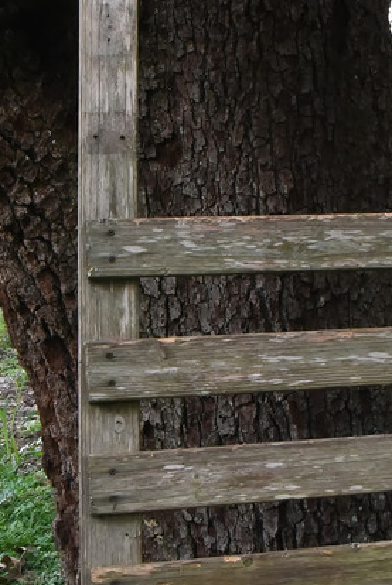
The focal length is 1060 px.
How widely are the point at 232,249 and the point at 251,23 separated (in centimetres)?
69

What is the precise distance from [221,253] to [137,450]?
499mm

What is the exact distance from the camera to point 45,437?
3384mm

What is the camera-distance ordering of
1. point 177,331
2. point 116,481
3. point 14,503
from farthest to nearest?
point 14,503 > point 177,331 > point 116,481

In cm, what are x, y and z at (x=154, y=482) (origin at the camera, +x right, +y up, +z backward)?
(-10, -44, -246)

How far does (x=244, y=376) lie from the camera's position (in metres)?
2.52

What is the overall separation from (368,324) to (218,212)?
1.78 ft

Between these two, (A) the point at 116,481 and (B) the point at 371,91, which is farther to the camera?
(B) the point at 371,91

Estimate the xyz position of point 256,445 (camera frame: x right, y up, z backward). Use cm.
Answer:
(14, -36, -253)

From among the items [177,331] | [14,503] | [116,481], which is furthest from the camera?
[14,503]

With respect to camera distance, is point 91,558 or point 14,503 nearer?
point 91,558

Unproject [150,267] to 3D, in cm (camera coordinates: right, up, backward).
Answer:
(-11, 6, -247)

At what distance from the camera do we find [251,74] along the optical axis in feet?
9.39

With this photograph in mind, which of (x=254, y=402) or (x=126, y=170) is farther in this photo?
(x=254, y=402)

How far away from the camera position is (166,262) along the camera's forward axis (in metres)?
2.49

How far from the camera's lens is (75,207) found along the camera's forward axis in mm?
3060

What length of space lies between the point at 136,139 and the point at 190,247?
29 centimetres

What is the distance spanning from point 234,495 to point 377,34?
1400 millimetres

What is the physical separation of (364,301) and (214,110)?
2.25 feet

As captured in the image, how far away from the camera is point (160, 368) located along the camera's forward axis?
2469mm

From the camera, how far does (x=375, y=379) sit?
2622mm

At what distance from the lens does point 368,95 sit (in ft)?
10.0

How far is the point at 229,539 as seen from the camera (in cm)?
296
